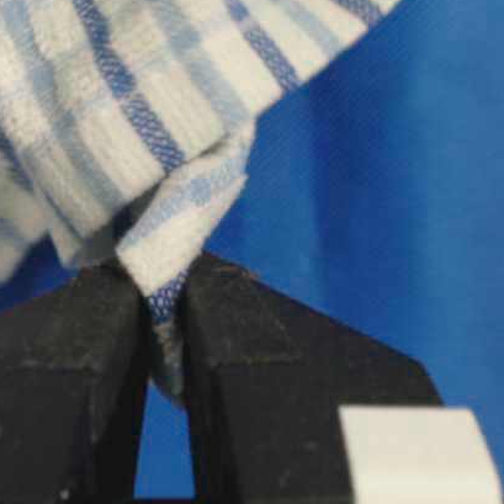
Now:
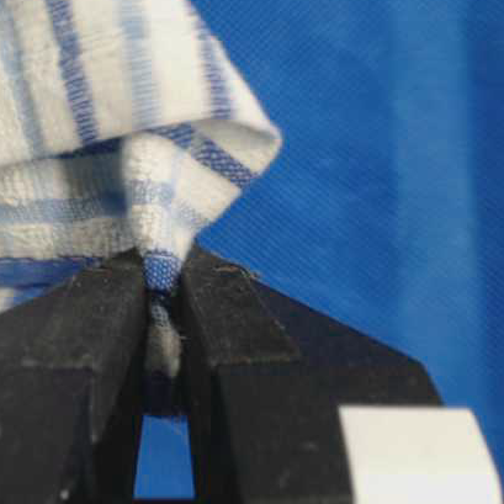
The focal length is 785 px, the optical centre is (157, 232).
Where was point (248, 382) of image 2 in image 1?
on the gripper
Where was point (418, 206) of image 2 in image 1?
[264, 235]
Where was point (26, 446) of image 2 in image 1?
on the gripper
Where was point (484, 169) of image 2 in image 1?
[327, 199]
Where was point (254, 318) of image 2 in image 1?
on the gripper
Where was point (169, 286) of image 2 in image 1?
moved
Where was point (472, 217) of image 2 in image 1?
[316, 246]
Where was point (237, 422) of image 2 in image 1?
on the gripper
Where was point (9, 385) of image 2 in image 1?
on the gripper
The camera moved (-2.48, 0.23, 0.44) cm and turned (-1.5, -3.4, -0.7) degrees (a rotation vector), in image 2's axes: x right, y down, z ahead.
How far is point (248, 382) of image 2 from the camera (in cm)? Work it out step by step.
Same point in image 1: it moves with the camera, so can't triangulate
Depth: about 8.3 cm
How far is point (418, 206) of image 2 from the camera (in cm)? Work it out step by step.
Same point in image 1: (264, 235)
Lens distortion: small
Without the rotation = (264, 235) rotated by (1.5, 3.4, 0.7) degrees = (312, 216)
Parallax in x = 312 - 418 = -106 px
Pixels from centre = 312 - 157 = 155 px
Depth = (focal length * move right - pixels from centre * move ahead) / parallax = (785 * (-2.48) - 155 * 0.44) / (-106) = (-1946.8 - 68.2) / (-106) = -2015 / (-106) = 19.0 cm
